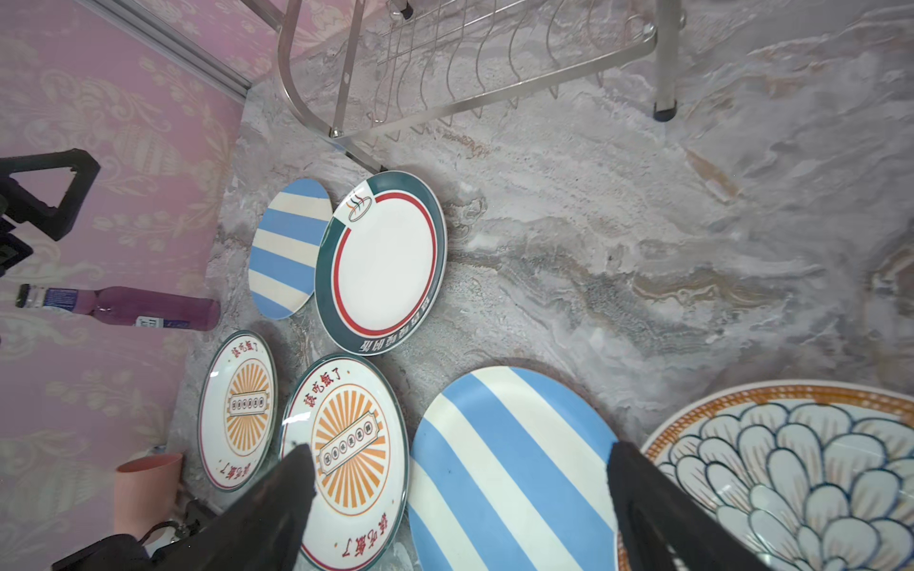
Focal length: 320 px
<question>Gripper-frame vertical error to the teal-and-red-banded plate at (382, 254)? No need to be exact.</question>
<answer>7 centimeters down.</answer>
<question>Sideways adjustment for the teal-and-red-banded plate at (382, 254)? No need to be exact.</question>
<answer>9 centimeters left.</answer>
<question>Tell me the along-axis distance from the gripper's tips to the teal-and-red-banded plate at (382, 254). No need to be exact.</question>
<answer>30 centimeters.</answer>
